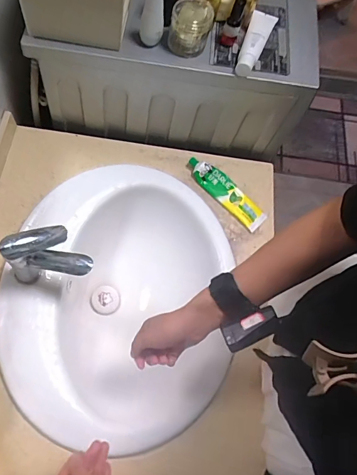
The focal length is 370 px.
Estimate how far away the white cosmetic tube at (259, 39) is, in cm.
70.5
